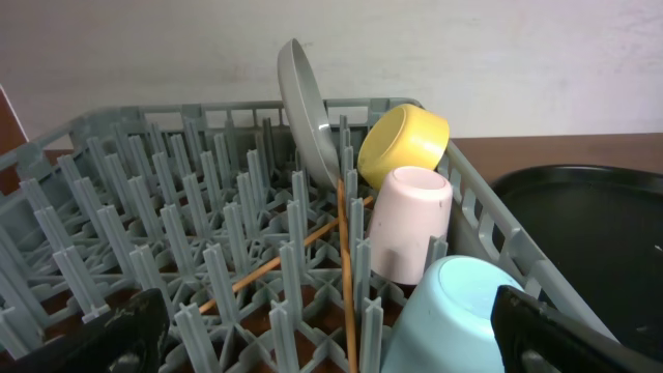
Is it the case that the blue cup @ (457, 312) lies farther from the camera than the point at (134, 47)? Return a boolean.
False
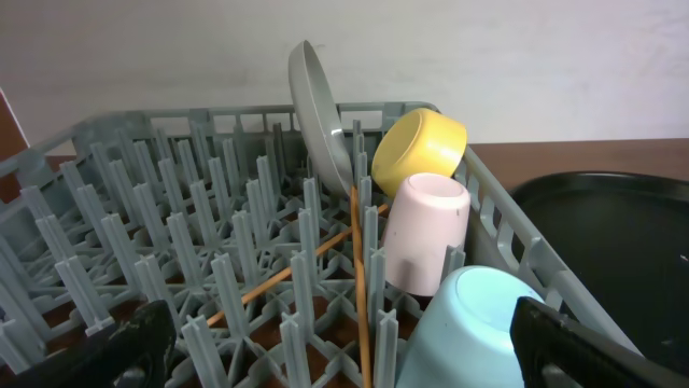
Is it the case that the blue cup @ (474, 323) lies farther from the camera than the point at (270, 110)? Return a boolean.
False
